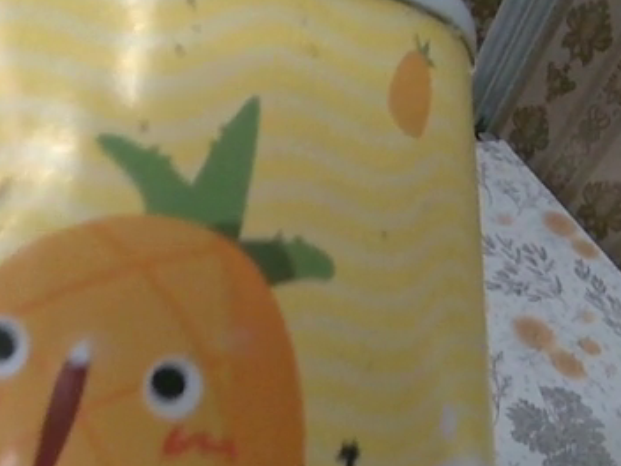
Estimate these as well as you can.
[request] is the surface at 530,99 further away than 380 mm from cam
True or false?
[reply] True.
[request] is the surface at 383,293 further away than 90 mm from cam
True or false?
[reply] False.
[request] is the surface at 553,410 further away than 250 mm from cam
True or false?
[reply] True.
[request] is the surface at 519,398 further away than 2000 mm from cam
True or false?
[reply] False.
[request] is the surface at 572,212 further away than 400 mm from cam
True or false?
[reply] True.
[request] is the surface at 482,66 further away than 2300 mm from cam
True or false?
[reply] False.
